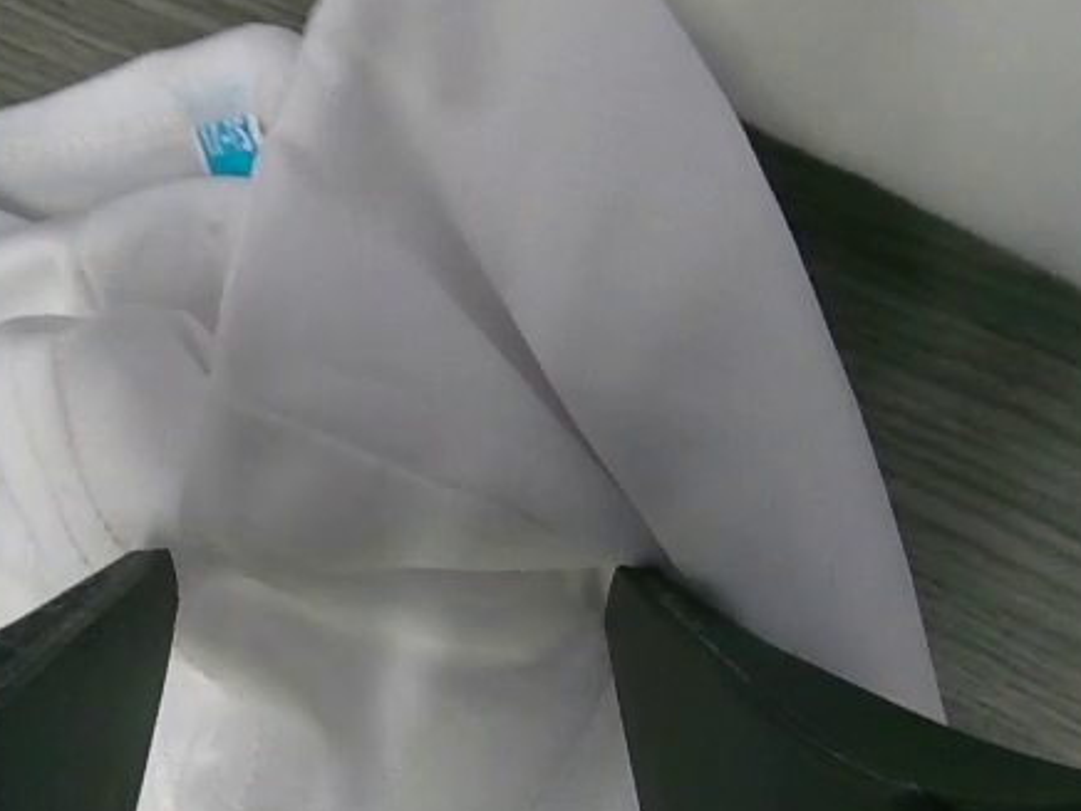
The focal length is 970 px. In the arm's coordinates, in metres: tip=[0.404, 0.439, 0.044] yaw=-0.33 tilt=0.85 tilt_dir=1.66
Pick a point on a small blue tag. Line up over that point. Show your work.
Small blue tag: pixel (229, 142)
Going straight down, the gripper lands at: (387, 584)
Offset right in the picture ≈ -0.029 m
Offset up in the picture ≈ 0.068 m
Picture right, in the arm's axes = (cos(yaw), sin(yaw)) = (cos(-0.33), sin(-0.33)) = (0.946, -0.324)
Picture up, in the arm's axes = (-sin(yaw), cos(yaw)) = (0.324, 0.946)
Move = offset right · picture right + offset up · picture up = -0.029 · (0.946, -0.324) + 0.068 · (0.324, 0.946) = (-0.005, 0.074) m
Goal = tip + move = (0.404, 0.439) + (-0.005, 0.074) = (0.399, 0.513) m
Distance to move = √((-0.005)² + 0.074²) = 0.074 m
Lined up already (within 0.02 m)? 0.074 ≥ 0.02, so no
